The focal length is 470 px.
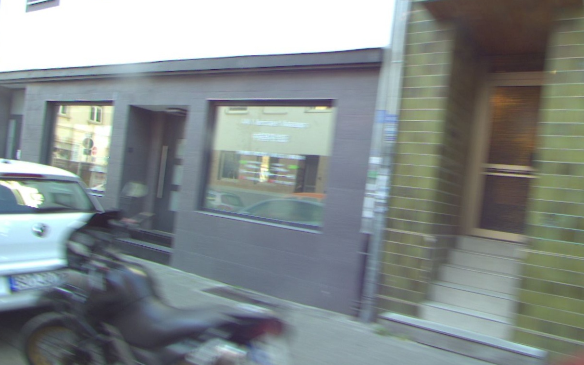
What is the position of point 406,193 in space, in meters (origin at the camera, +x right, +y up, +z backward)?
(1.33, -0.12, -5.36)

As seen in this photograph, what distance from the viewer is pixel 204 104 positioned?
24.7ft

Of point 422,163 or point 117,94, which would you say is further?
point 117,94

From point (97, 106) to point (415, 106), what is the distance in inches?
253

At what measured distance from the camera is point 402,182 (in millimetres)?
5427

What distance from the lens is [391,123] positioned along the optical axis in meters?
5.47

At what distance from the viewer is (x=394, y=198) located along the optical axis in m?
5.44

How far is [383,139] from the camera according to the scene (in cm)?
551

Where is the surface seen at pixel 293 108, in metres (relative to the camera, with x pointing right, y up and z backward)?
(0.05, 0.98, -6.69)

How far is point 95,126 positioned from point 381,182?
21.4ft

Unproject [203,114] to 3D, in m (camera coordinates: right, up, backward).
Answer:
(-1.32, 0.98, -7.44)

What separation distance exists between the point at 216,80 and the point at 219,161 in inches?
48.7

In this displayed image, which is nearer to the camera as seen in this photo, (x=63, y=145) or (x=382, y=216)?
(x=382, y=216)

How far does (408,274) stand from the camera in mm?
5213

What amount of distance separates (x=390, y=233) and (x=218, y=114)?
3.56 metres

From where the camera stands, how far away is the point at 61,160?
10.0 m

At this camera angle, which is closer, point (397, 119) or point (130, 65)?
point (397, 119)

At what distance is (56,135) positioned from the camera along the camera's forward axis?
10381 millimetres

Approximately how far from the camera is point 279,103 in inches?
264

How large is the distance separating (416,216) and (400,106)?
4.09 feet

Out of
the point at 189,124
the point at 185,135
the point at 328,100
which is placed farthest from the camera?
the point at 185,135

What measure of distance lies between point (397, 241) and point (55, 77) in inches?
306

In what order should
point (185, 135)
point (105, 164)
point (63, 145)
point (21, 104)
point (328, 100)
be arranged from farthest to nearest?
point (21, 104)
point (63, 145)
point (105, 164)
point (185, 135)
point (328, 100)
